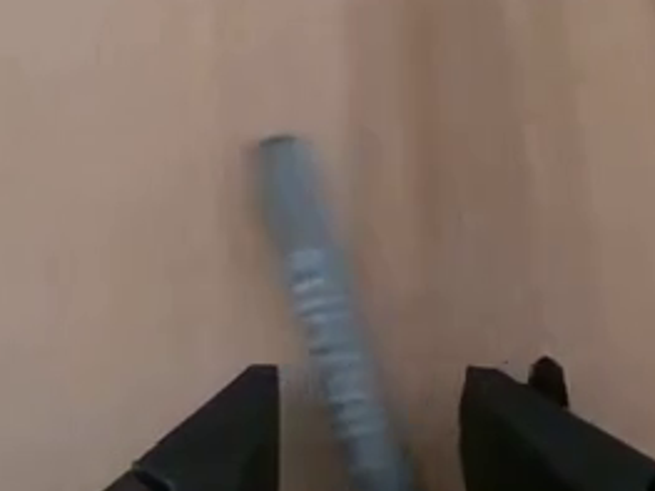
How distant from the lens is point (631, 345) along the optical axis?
10.8cm

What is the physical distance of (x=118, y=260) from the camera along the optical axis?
0.406ft

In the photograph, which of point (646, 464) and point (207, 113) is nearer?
point (646, 464)

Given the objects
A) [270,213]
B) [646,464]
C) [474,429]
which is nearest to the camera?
[646,464]

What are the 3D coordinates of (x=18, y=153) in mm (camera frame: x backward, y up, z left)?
(-133, 15, 51)

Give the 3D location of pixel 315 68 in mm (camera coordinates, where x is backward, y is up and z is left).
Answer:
(-129, 28, 2)

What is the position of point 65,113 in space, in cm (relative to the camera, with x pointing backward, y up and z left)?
(-13.4, 2.2, 4.4)

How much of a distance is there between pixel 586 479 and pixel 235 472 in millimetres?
32

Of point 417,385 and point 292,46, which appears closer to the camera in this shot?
point 417,385

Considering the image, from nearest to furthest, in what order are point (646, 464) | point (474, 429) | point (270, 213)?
point (646, 464) < point (474, 429) < point (270, 213)

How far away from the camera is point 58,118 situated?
13.4cm

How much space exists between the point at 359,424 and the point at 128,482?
4.4cm

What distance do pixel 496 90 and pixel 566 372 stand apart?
0.043 m

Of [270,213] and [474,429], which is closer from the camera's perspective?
[474,429]

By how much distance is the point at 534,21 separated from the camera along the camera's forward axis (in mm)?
126

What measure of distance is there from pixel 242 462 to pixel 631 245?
0.215 ft

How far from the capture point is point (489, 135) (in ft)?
0.396

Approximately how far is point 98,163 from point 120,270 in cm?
1.9

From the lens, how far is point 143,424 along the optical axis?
0.115 metres

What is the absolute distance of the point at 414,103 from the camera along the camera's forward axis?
124 mm

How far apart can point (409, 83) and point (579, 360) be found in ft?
0.159

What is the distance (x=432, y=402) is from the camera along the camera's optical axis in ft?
0.360

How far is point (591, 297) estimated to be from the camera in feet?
0.364
